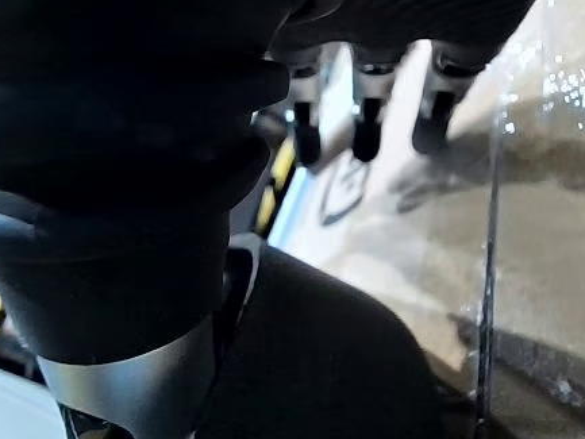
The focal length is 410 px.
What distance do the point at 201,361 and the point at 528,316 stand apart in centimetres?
8.6

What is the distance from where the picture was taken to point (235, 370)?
0.096 meters

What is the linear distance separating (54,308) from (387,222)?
0.177 meters

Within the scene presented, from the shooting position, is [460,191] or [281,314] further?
[460,191]

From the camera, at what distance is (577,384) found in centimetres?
9.3

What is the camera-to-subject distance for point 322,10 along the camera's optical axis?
0.070 m

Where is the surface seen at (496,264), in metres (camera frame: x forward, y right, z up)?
(0.129, 0.066, -0.014)

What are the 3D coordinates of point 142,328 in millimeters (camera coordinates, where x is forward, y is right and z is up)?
(74, -25, -19)

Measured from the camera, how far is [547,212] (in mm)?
121

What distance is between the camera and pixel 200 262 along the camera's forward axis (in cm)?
7.3

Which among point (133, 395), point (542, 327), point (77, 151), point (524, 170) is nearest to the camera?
point (77, 151)

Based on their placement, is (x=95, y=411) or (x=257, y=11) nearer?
(x=257, y=11)

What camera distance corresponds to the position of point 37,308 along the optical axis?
0.228 ft

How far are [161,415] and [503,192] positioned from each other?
12.6cm

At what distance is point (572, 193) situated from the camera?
4.55 inches

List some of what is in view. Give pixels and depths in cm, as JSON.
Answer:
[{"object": "dark mass", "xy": [331, 396], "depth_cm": 10.6}]

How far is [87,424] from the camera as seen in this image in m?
0.082
